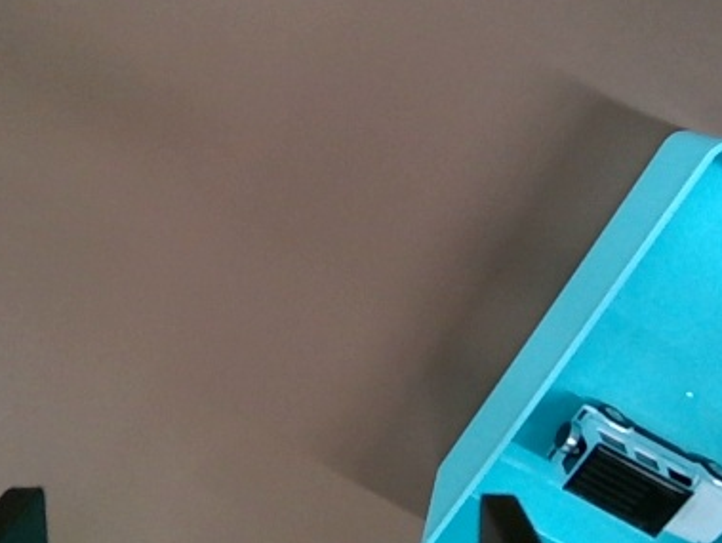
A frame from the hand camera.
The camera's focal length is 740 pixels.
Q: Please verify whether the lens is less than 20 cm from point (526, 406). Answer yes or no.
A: No.
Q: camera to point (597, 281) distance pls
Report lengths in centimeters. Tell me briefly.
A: The distance from the camera to point (597, 281) is 43.0 cm.
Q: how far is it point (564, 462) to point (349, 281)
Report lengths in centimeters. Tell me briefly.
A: The distance separating point (564, 462) and point (349, 281) is roughly 19.2 cm.
